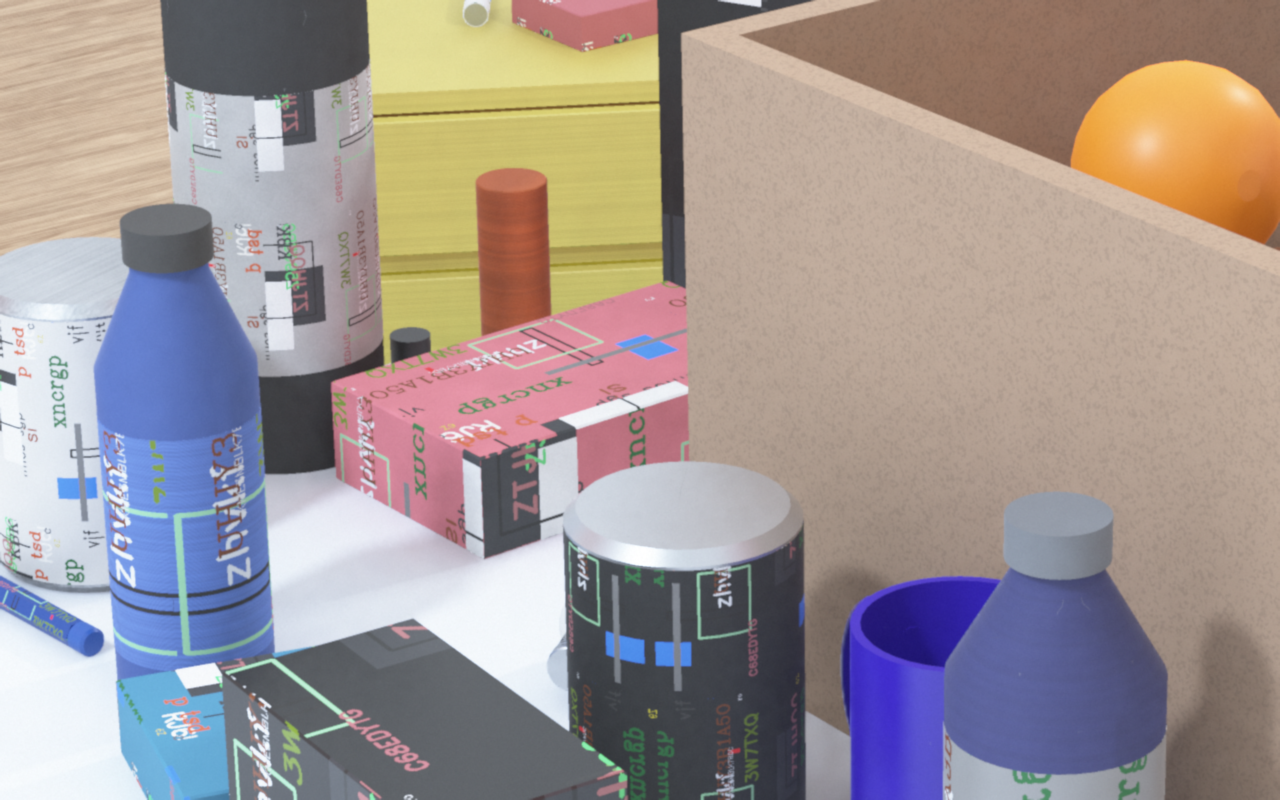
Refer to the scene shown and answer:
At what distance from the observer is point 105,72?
188.37 inches

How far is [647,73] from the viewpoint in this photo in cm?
290.6

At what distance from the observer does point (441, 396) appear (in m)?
1.580

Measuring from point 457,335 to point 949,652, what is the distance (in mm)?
1645

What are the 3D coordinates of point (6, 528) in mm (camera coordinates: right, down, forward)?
(-225, 46, 1526)

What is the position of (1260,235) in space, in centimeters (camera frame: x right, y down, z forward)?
(20.2, -5.4, 140.0)

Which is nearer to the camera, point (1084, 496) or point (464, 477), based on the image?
point (1084, 496)

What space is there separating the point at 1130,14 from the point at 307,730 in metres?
0.426

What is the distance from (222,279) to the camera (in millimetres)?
1592

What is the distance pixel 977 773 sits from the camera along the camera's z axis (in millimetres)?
1191

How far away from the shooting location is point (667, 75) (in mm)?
1681

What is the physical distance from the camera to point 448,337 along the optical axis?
115.65 inches

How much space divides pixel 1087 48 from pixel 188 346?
1.083 feet

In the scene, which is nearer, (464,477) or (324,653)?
(324,653)

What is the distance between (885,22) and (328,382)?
296 mm

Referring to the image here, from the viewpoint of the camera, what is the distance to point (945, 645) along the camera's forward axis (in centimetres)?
131.1

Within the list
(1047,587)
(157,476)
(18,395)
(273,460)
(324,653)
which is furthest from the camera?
(273,460)
